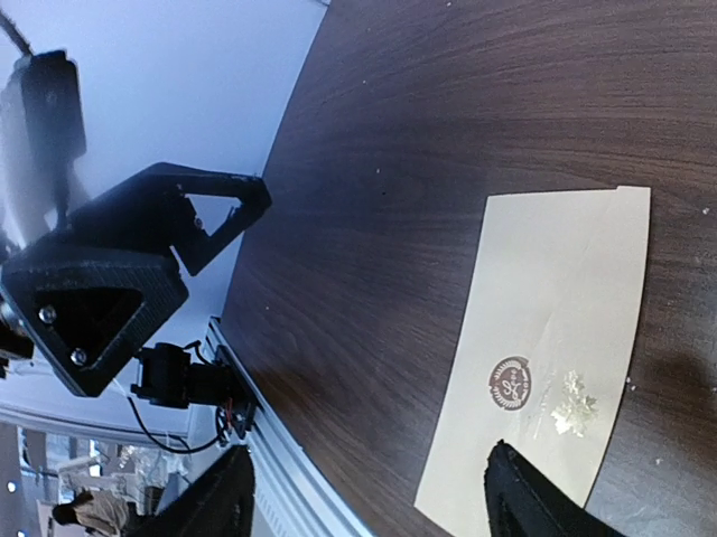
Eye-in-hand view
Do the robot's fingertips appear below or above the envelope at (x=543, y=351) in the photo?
The robot's fingertips appear below the envelope at (x=543, y=351) in the photo.

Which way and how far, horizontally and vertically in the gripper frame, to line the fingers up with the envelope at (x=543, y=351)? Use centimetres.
The gripper should go 9.6 centimetres right and 3.1 centimetres down.

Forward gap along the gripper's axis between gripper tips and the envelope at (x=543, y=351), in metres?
Around 0.091 metres to go.

